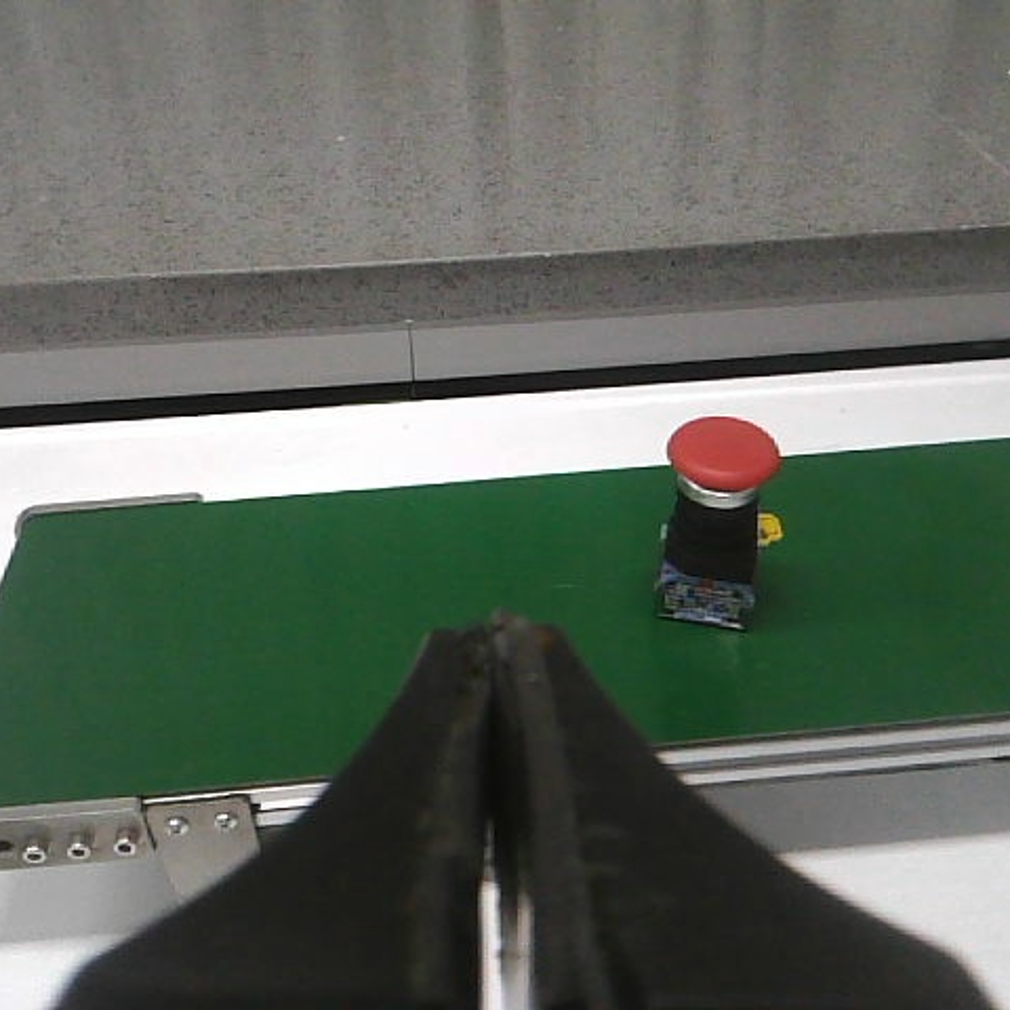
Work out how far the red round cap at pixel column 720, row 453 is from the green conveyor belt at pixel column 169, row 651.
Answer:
Around 8.5 inches.
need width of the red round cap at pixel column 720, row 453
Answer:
Around 1.5 inches.
